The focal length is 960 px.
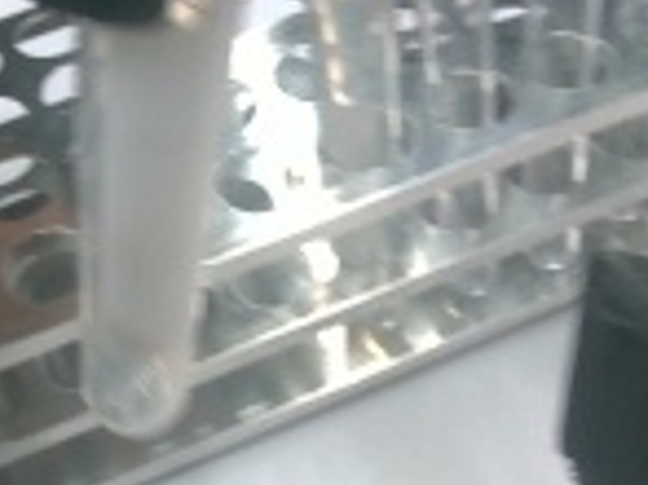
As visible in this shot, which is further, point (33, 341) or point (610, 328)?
point (33, 341)

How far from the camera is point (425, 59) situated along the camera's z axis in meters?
0.208

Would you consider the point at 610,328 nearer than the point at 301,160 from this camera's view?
Yes

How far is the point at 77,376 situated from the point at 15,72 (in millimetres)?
74

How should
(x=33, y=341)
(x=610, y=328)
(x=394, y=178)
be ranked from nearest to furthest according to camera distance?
(x=610, y=328), (x=33, y=341), (x=394, y=178)

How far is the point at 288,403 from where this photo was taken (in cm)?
22.9

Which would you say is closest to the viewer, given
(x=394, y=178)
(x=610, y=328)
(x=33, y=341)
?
(x=610, y=328)

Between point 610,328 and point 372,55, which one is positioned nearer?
point 610,328

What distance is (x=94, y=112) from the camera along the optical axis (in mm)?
91

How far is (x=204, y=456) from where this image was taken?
227mm

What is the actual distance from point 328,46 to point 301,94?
0.103ft

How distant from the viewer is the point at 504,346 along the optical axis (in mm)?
252

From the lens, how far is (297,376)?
0.232 m

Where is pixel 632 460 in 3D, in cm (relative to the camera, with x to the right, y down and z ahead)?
(2.9, 2.1, 9.4)

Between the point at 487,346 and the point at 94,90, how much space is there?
0.180 metres

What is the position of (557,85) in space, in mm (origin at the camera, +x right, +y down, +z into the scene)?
(47, -32, 209)

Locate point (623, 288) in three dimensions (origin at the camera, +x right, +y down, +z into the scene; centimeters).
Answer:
(2.8, 0.5, 9.5)

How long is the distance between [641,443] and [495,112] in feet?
0.398

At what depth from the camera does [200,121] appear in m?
0.091

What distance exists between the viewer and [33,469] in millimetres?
216

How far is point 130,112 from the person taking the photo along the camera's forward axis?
0.089 meters
